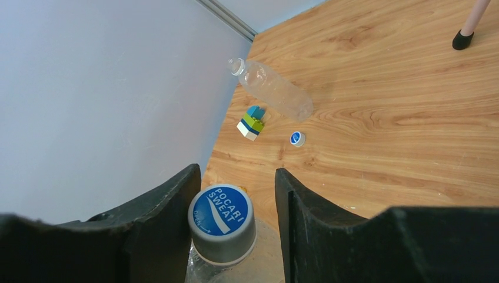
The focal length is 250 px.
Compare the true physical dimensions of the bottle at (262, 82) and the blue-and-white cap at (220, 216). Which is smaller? the blue-and-white cap
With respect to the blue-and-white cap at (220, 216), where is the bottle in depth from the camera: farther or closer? farther
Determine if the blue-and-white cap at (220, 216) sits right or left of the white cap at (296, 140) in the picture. left
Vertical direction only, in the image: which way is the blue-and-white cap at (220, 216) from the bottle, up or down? down
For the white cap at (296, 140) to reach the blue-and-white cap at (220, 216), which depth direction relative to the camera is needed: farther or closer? closer
